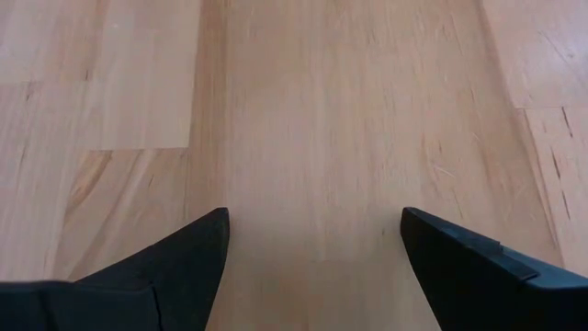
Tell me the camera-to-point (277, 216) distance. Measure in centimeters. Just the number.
11.4
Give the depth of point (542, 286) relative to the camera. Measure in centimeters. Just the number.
5.6
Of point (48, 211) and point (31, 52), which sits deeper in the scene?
point (31, 52)
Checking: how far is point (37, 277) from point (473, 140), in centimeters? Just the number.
17.6
